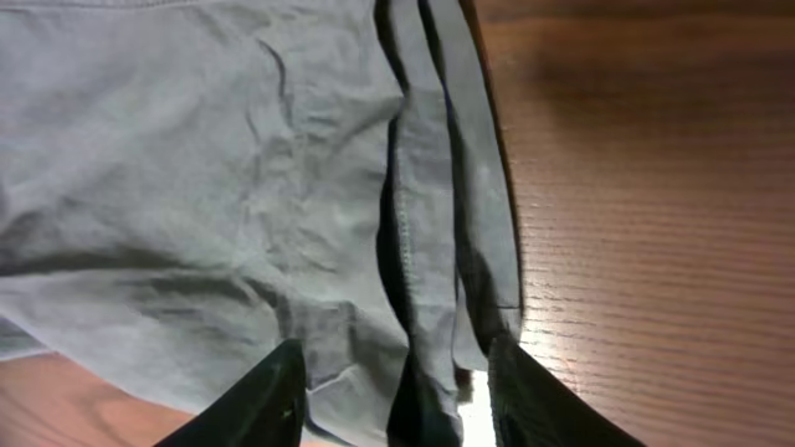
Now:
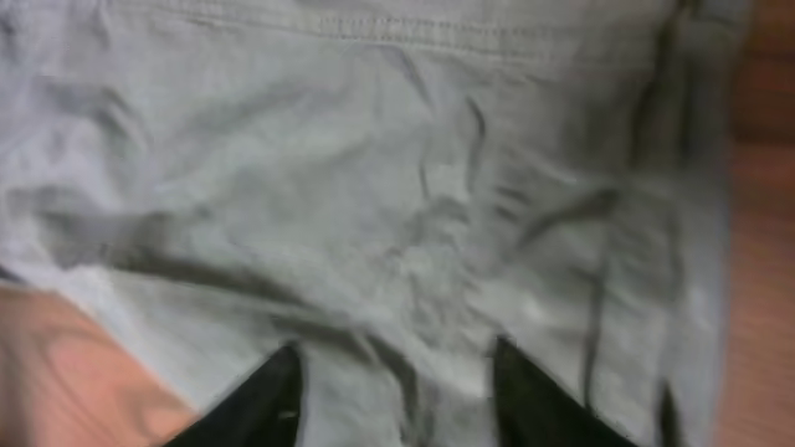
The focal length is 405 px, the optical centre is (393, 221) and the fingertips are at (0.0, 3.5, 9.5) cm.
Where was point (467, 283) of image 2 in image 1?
[297, 208]
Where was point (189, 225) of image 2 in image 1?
[56, 217]
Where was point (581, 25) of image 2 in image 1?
out of view
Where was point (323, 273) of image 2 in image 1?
[195, 232]
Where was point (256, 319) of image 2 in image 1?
[138, 288]
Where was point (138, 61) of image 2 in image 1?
out of view
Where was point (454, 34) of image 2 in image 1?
out of view
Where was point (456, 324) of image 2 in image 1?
[296, 246]
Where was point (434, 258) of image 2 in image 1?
[273, 195]
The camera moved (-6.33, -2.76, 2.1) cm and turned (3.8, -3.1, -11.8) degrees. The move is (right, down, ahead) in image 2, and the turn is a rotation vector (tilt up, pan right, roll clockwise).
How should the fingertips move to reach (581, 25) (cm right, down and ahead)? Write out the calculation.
Match in image 1: out of view, so can't triangulate
Estimated depth ≈ 14.9 cm
Right of the camera = (x - centre x) × depth / focal length = (581 - 393) × 14.9 / 405 = 6.9 cm
Down from the camera = (y - centre y) × depth / focal length = (25 - 221) × 14.9 / 405 = -7.2 cm
Offset = (right, down, depth) - fingertips = (6.9, -7.2, 14.9) - (0.0, 3.5, 9.5) = (6.9, -10.7, 5.4) cm
Would closing now pinch that exact spot? no
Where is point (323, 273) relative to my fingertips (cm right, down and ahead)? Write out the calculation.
Match in image 1: (195, 232)
Lens distortion: small
Without the rotation = (195, 232) rotated by (-3.8, 3.1, 11.8) degrees = (220, 221)
Disparity in x = 220 - 323 = -103 px
Pixels from centre = 220 - 393 = -173 px
Depth = (focal length × move right - pixels from centre × move ahead) / disparity = (405 × (-6.33) - (-173) × 2.1) / (-103) = (-2563.65 - (-363.3)) / (-103) = -2200.35 / (-103) = 21.4 cm
Right of the camera = (x - centre x) × depth / focal length = (323 - 393) × 21.4 / 405 = -3.7 cm
Down from the camera = (y - centre y) × depth / focal length = (273 - 221) × 21.4 / 405 = 2.7 cm
Offset = (right, down, depth) - fingertips = (-3.7, 2.7, 21.4) - (0.0, 3.5, 9.5) = (-3.7, -0.8, 11.9) cm
Would closing now pinch that exact spot? no
